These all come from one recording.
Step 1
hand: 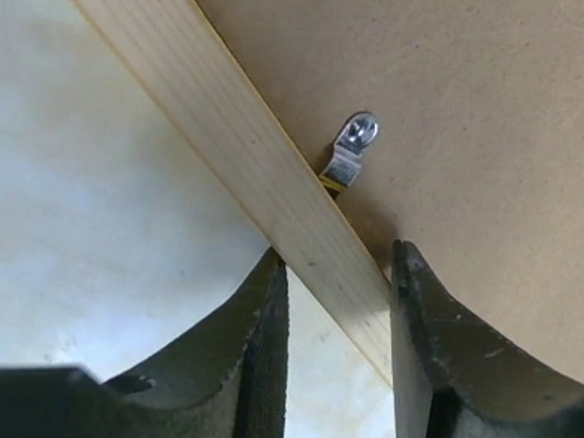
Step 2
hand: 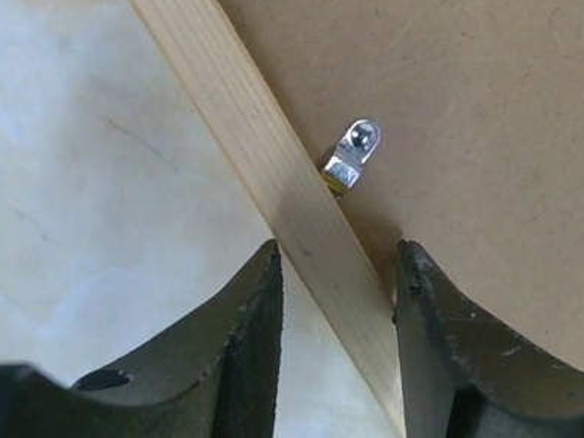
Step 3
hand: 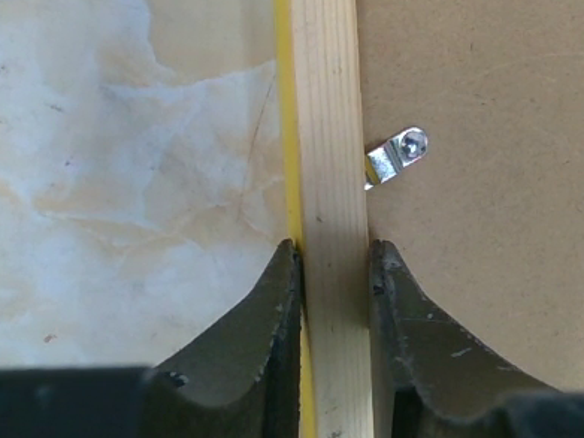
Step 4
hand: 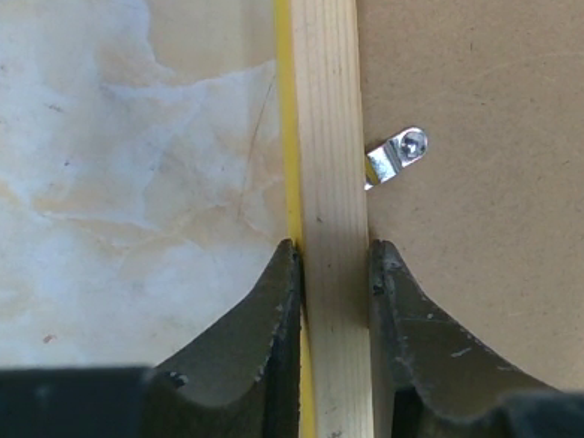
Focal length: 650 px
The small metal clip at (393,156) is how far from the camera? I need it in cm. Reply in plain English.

In camera coordinates, the small metal clip at (393,156) has a depth of 15.5 centimetres.

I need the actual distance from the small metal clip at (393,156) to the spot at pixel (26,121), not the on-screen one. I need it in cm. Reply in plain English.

The distance separating the small metal clip at (393,156) and the spot at pixel (26,121) is roughly 8.3 centimetres.

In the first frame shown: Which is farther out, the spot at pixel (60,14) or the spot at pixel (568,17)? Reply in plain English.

Between the spot at pixel (60,14) and the spot at pixel (568,17), the object deeper in the scene is the spot at pixel (568,17).

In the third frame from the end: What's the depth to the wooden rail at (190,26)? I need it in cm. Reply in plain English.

The distance between the lens and the wooden rail at (190,26) is 13.8 centimetres.

